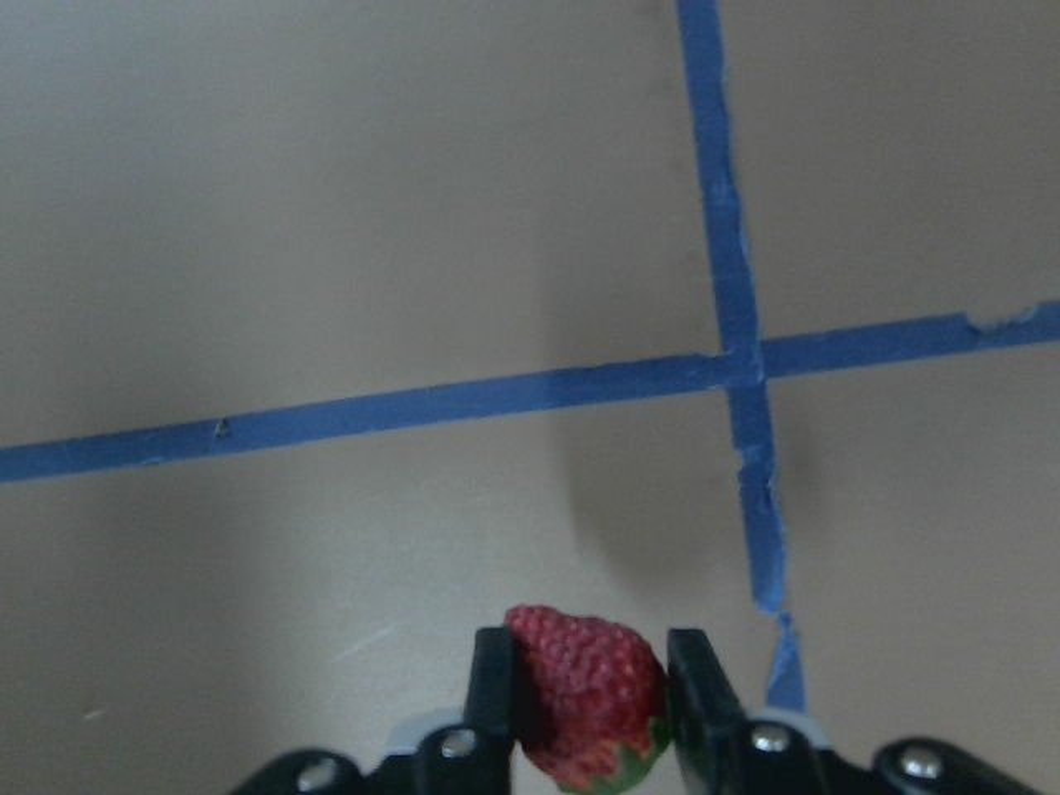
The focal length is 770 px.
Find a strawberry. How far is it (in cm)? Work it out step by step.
Position in the image: (588, 696)
Opposite edges: (534, 705), (665, 685)
Apparent size = √((665 - 534)² + (705 - 685)²) = 133 px
Physical size ≈ 2.6 cm
Distance = focal length · physical size / apparent size = 770 · 2.6 / 133 = 15.1 cm
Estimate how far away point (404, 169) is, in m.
0.199
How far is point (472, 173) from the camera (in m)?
0.197
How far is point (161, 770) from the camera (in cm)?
21.2
